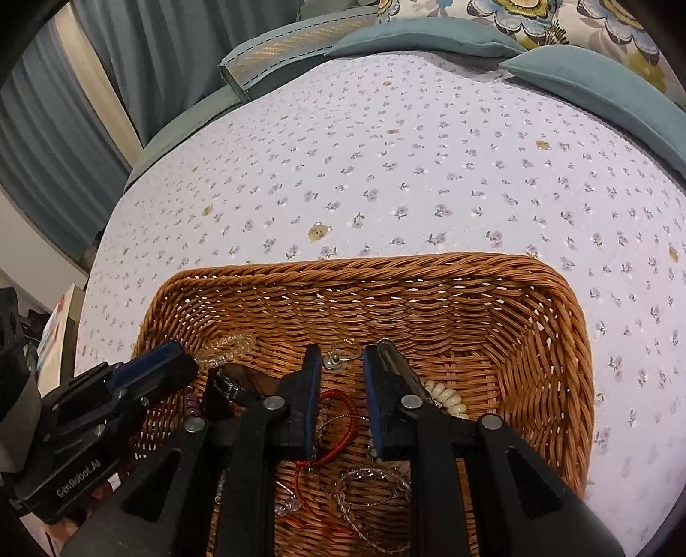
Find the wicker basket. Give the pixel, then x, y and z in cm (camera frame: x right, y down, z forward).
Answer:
[433, 274], at (4.4, -0.5, 12.1)

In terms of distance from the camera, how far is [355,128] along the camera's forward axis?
34.9 cm

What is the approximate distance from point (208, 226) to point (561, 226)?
0.416 meters

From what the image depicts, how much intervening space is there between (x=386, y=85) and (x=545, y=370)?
1.832 feet

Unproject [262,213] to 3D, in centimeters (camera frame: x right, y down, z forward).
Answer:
(-9.3, -8.5, 29.3)

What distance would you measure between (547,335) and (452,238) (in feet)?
0.388

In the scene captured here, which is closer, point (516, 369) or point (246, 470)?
point (246, 470)

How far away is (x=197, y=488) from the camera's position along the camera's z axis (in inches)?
1.70

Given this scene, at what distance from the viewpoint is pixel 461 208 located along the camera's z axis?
21.1 cm

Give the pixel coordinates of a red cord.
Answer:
(339,424)

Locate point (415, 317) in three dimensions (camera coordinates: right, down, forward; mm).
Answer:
(40, 18, 140)

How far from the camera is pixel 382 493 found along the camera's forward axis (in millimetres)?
110

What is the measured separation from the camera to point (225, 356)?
192 mm

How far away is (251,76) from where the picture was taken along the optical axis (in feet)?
2.233

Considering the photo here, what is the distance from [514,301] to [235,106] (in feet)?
4.182

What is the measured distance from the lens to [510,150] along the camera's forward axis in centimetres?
24.5

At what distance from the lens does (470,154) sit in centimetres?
26.2

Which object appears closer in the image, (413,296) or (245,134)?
(413,296)

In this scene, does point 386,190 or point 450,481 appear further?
point 386,190
